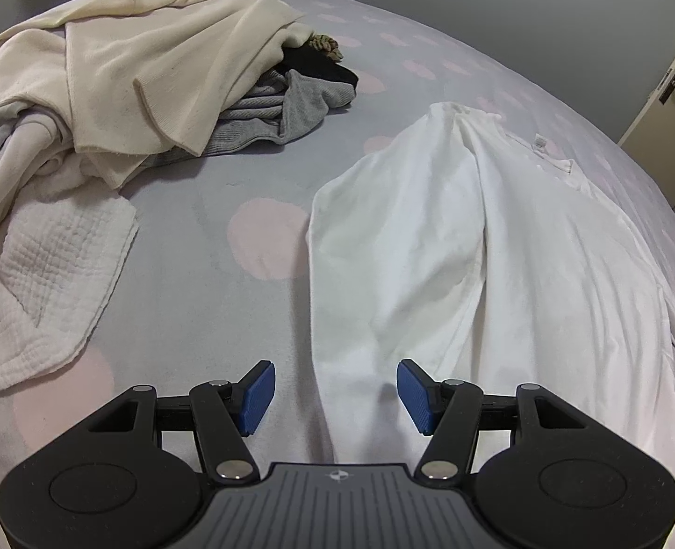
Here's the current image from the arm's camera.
the surface at (364, 269) camera range: 9.4 inches
further back: the surface at (504, 367) or the white long-sleeved shirt located at (500, 263): the white long-sleeved shirt located at (500, 263)
the surface at (556, 177) depth from viewpoint: 18.6 inches
the surface at (141, 128) vs the white waffle cloth located at (42, 291) depth delta: 2.0 inches
camera depth of the surface at (323, 46): 16.7 inches
real distance the white long-sleeved shirt located at (500, 263) to the white waffle cloth located at (42, 291): 13.9 inches
closer one (the surface at (73, 198), the surface at (255, 39)): the surface at (73, 198)
